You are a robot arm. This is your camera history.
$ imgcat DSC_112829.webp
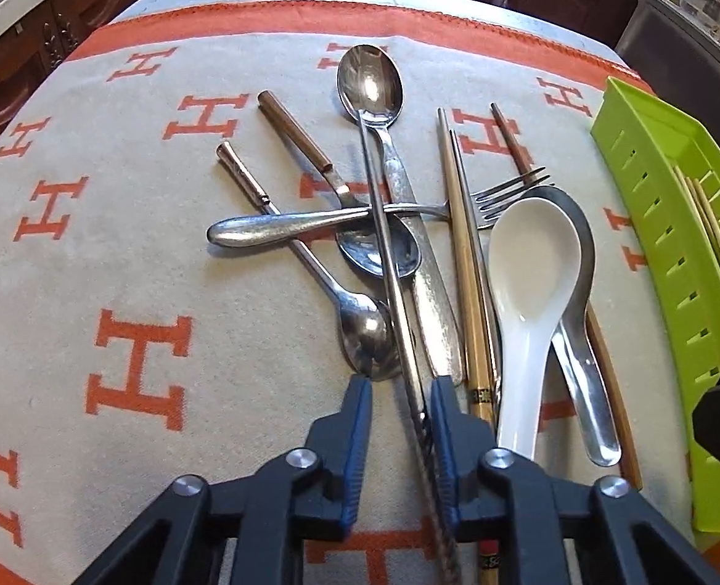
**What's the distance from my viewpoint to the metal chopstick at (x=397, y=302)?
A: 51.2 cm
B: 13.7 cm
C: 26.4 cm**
B

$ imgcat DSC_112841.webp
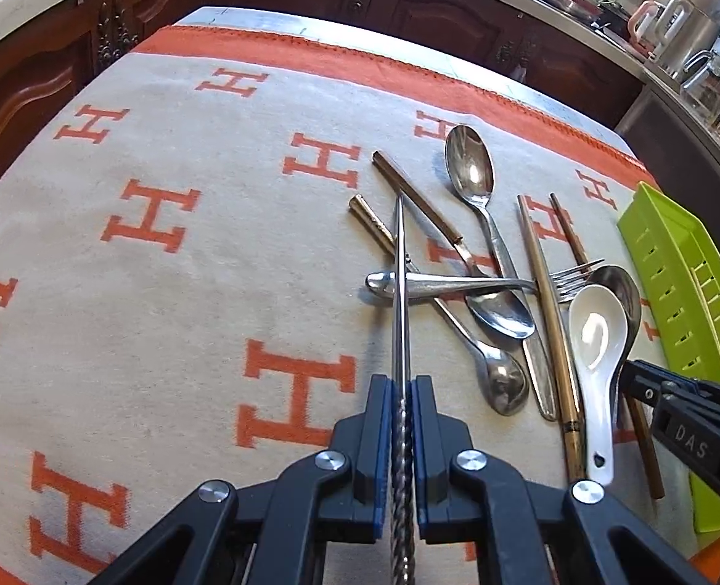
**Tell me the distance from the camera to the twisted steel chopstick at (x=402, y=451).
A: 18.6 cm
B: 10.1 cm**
B

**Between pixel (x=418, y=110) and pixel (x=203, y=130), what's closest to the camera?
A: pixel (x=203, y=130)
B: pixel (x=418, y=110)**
A

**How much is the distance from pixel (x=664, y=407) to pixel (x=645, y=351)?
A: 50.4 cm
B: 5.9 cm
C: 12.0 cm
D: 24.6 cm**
C

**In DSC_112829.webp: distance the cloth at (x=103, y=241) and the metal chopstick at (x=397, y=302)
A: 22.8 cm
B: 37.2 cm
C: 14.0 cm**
C

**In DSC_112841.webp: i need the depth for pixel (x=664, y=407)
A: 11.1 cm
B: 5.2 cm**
A

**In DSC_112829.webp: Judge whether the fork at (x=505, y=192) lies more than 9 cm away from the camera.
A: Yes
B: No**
A

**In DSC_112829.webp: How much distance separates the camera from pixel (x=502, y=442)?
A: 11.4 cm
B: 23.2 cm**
A

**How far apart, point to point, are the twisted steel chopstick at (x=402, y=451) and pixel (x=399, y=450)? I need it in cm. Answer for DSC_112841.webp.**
0.1 cm

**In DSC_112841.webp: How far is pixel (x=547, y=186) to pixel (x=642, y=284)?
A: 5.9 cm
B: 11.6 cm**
B

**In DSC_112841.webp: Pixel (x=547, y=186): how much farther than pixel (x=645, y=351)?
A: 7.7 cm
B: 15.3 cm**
A

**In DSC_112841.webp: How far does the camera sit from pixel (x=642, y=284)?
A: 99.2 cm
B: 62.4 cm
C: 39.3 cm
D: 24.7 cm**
D

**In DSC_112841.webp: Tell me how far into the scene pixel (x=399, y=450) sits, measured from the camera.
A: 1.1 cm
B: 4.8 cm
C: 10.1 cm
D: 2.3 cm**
C

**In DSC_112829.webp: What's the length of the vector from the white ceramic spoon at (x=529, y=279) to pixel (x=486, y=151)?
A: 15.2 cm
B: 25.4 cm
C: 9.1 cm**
C

